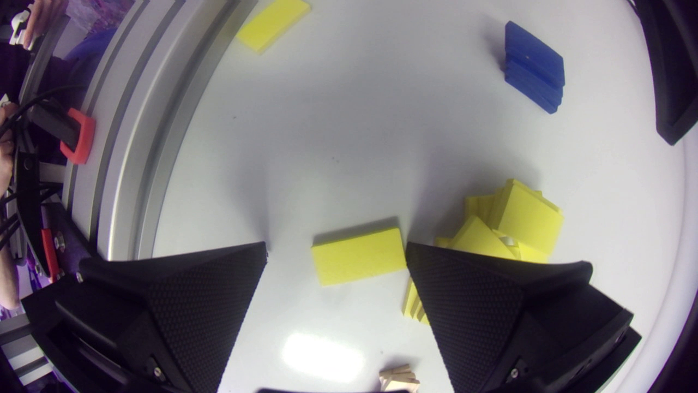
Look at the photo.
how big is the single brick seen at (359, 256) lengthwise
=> I'd guess 4.2 centimetres.
